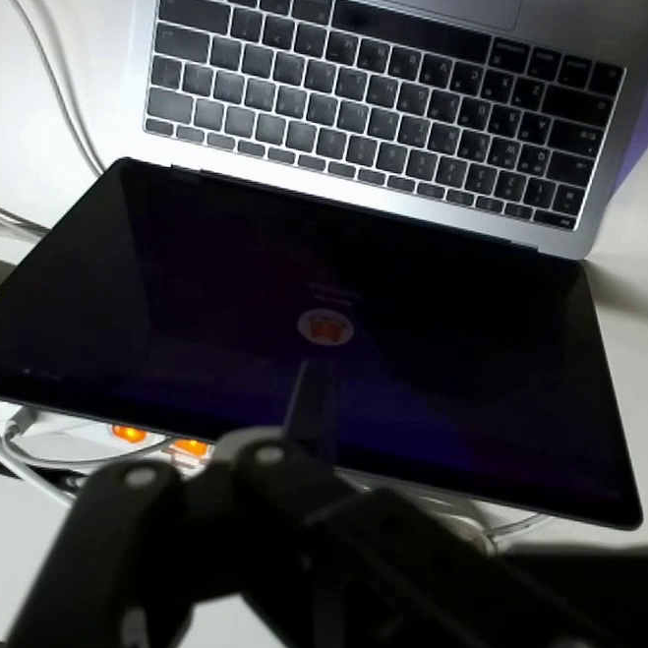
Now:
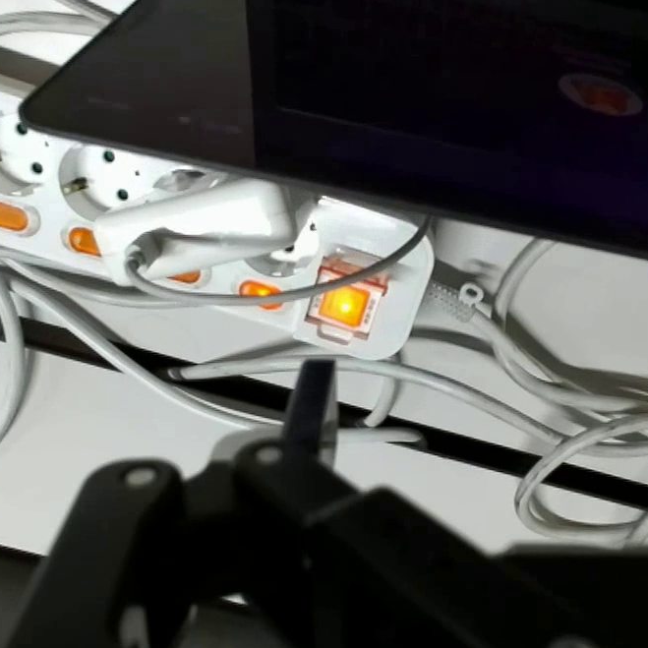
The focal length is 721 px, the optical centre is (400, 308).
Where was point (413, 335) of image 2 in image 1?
hidden
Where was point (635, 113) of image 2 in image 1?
[344, 342]
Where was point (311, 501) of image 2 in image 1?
on the gripper
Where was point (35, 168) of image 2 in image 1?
out of view
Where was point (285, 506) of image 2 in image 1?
on the gripper
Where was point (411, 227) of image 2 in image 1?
hidden
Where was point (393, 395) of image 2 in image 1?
hidden
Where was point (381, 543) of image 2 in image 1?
on the gripper
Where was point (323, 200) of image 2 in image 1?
hidden
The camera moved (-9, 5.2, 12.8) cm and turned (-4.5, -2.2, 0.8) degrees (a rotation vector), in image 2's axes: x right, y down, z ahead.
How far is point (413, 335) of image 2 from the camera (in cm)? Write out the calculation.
Match in image 1: hidden, so can't triangulate
Estimated depth ≈ 41.1 cm
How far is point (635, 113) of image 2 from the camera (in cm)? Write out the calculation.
Match in image 1: (344, 342)
Lens distortion: small
With the camera's turn undone = (344, 342) rotated by (4.5, 2.2, -0.8) degrees = (372, 286)
Disparity in x = 372 - 635 = -263 px
Pixels from centre = 372 - 400 = -28 px
Depth = (focal length × move right - pixels from centre × move ahead) / disparity = (721 × (-9) - (-28) × 12.8) / (-263) = (-6489 - (-358.4)) / (-263) = -6130.6 / (-263) = 23.3 cm
